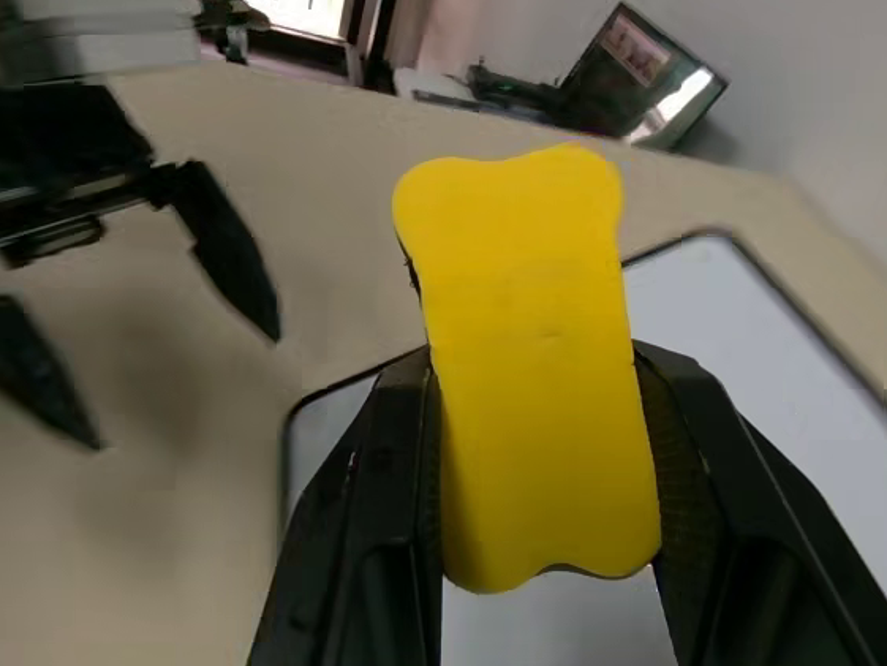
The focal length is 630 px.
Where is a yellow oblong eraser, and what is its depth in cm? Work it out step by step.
Location: (508, 241)
Edge pixels: (502, 161), (552, 566)
Span in the image = sqrt((552 - 502)^2 + (566 - 161)^2) = 408 px
Physical span ≈ 5.6 cm
Distance from the camera = focal length * physical span / span in the image = 630 * 5.6 / 408 = 8.6 cm
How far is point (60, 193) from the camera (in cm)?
18.1
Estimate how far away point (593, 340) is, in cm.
8.4
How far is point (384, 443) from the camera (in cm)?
7.0
